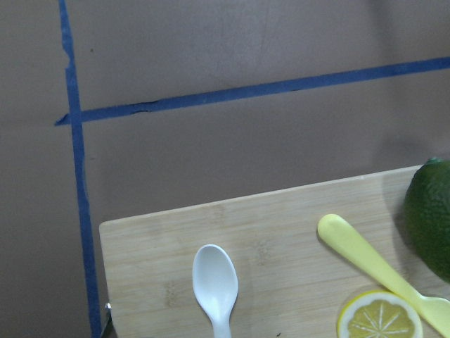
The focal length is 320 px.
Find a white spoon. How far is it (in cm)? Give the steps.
Position in the image: (214, 278)
Opposite edges: (194, 291), (237, 291)
Span in the image = 237 - 194 = 43 px
Actual span: about 3.2 cm
Distance from the camera = focal length * actual span / span in the image = 320 * 3.2 / 43 = 23.8 cm
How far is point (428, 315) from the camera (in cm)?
23.9
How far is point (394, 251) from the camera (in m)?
0.25
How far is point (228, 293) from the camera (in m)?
0.24
